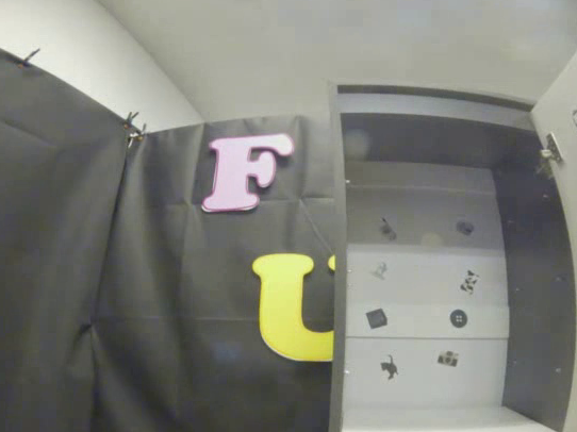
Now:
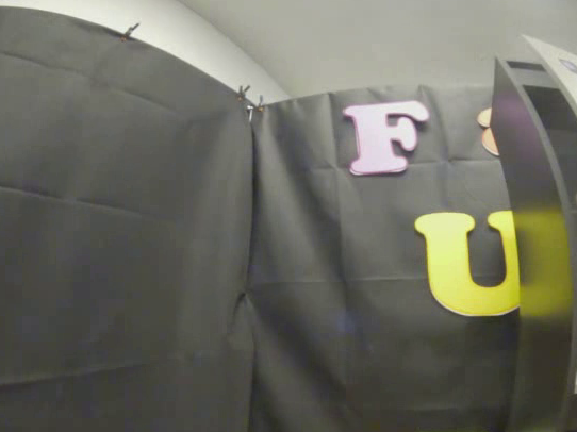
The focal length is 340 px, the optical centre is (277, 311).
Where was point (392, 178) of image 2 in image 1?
[241, 215]
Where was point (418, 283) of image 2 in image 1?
[249, 325]
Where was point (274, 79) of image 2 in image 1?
[187, 98]
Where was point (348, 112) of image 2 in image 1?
[214, 145]
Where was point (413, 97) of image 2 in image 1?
[284, 129]
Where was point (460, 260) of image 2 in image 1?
[293, 303]
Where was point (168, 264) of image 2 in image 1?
[14, 294]
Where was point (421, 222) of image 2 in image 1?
[258, 263]
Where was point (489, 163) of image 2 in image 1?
[338, 201]
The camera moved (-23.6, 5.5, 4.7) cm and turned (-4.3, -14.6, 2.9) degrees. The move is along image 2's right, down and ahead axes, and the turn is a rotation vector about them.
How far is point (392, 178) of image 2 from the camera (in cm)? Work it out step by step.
In image 1: (241, 215)
Lens distortion: too large to triangulate
Depth by eye ≈ 94.3 cm
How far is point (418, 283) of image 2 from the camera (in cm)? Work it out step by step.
In image 1: (249, 325)
Lens distortion: too large to triangulate
Depth by eye ≈ 89.8 cm
